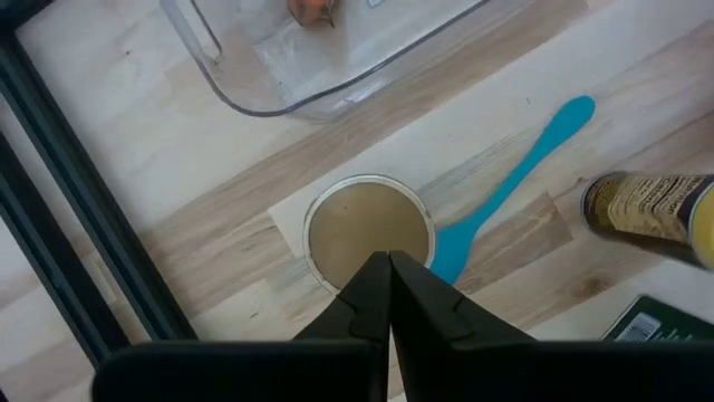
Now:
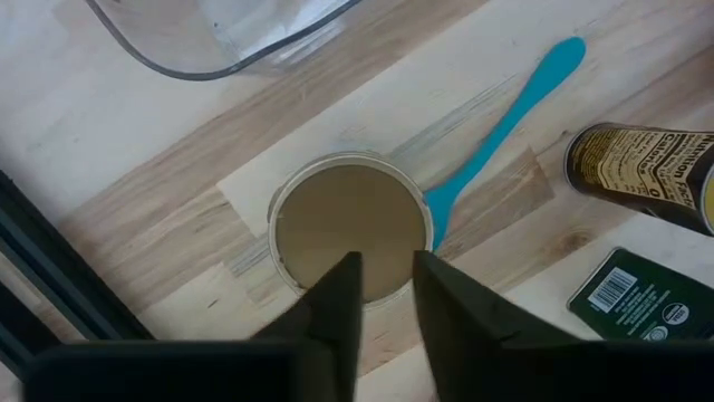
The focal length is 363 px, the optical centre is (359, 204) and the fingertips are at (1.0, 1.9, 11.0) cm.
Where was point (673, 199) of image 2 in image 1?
[671, 236]
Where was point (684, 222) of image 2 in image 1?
[685, 258]
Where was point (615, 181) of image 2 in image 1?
[623, 222]
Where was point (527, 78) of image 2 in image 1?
[541, 131]
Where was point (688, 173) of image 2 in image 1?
[678, 210]
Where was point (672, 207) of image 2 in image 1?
[672, 244]
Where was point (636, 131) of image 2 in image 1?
[641, 176]
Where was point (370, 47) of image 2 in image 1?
[404, 102]
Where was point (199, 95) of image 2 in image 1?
[260, 136]
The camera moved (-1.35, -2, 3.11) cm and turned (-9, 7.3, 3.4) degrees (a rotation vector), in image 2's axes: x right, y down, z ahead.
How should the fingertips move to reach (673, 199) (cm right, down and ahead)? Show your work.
Same point in image 1: (671, 236)
Lens distortion: small
Without the rotation = (671, 236) rotated by (9, -7.3, -3.4) degrees = (598, 163)
Shift in x = 598 − 673 = -75 px
Pixels from centre = 598 − 359 = 239 px
Depth = (focal length × move right − pixels from centre × move ahead) ÷ shift = (363 × (-1.35) − 239 × 3.11) ÷ (-75) = (-490.05 − 743.29) ÷ (-75) = -1233.34 ÷ (-75) = 16.4 cm
Right of the camera ≈ 14.4 cm
Down from the camera ≈ -0.2 cm
From the fingertips = (right, down, depth) − fingertips = (14.4, -0.2, 16.4) − (1.0, 1.9, 11.0) = (13.4, -2.1, 5.4) cm
Would closing now pinch that exact spot? no
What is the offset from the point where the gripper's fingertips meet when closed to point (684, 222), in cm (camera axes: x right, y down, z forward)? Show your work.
Same point in image 1: (685, 258)
Lens distortion: small
Without the rotation = (685, 258) rotated by (9, -7.3, -3.4) degrees = (609, 182)
Shift in x = 609 − 684 = -75 px
Pixels from centre = 609 − 359 = 250 px
Depth = (focal length × move right − pixels from centre × move ahead) ÷ shift = (363 × (-1.35) − 250 × 3.11) ÷ (-75) = (-490.05 − 777.5) ÷ (-75) = -1267.55 ÷ (-75) = 16.9 cm
Right of the camera ≈ 15.4 cm
Down from the camera ≈ 0.9 cm
From the fingertips = (right, down, depth) − fingertips = (15.4, 0.9, 16.9) − (1.0, 1.9, 11.0) = (14.4, -1.0, 5.9) cm
Would closing now pinch that exact spot? no
